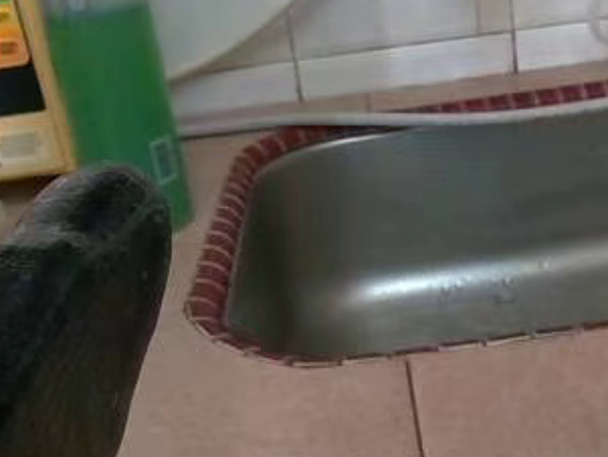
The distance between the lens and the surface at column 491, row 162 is 64 centimetres.
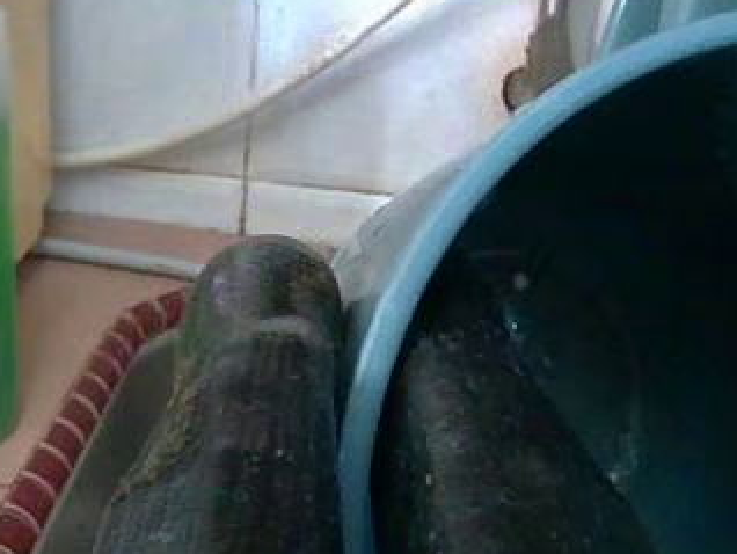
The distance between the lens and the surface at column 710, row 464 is 15 centimetres.
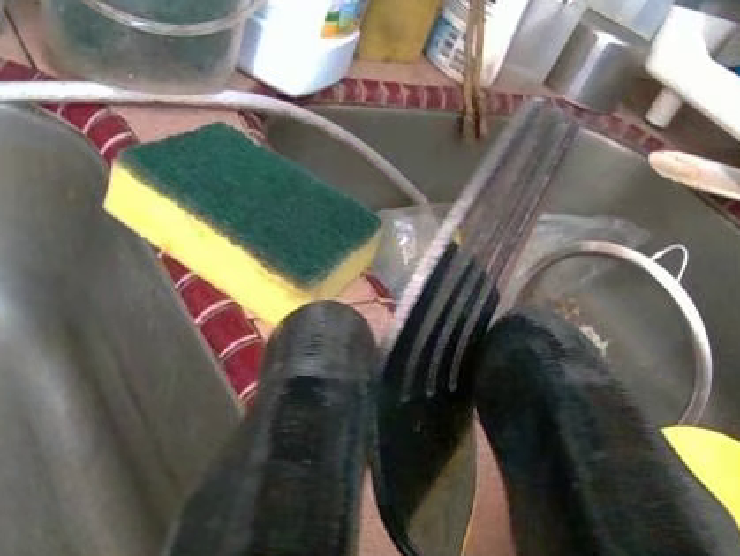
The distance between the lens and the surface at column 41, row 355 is 39 centimetres.
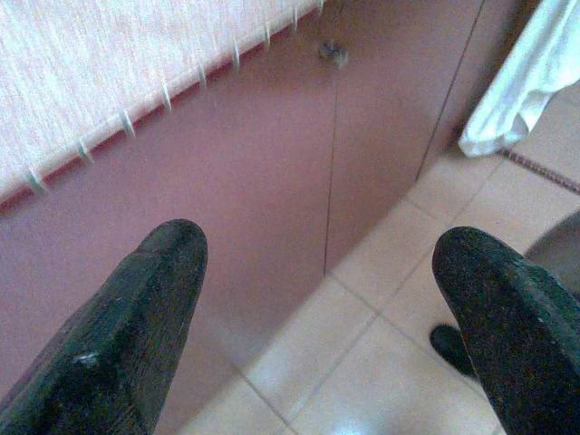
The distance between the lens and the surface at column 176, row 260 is 8 centimetres.
